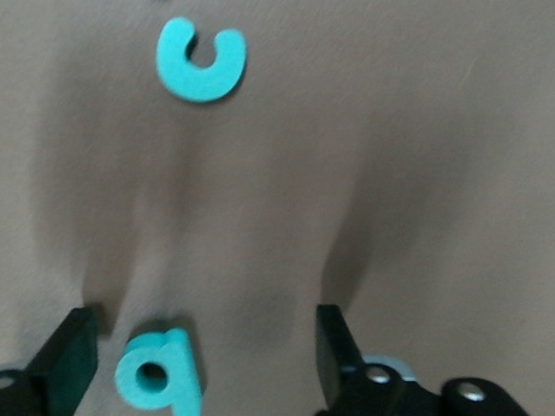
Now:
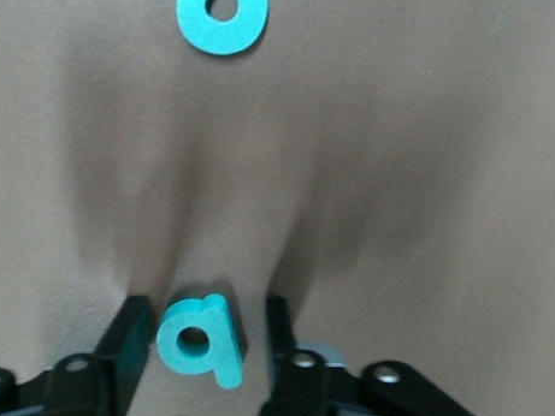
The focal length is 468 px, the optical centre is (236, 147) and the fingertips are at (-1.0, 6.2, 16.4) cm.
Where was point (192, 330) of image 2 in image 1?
[152, 365]
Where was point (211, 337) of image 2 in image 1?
[170, 372]
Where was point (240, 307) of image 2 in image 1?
[201, 342]
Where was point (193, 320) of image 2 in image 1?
[153, 355]
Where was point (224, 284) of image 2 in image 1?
[186, 318]
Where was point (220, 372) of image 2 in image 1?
[178, 407]
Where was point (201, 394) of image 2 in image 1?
out of view
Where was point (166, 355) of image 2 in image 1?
[125, 389]
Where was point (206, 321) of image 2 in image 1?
[166, 356]
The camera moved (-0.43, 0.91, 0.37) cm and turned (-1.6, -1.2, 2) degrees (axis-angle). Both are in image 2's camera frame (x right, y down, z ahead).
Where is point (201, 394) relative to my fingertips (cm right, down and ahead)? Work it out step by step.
In image 1: out of view, so can't triangulate
Depth ≈ 16.2 cm
Right of the camera ≈ -1.2 cm
Down from the camera ≈ 8.7 cm
Offset = (right, down, depth) − fingertips = (-1.2, 8.7, 16.2) − (-1.0, 6.2, 16.4) = (-0.2, 2.5, -0.2) cm
Is that point where the fingertips would close? no
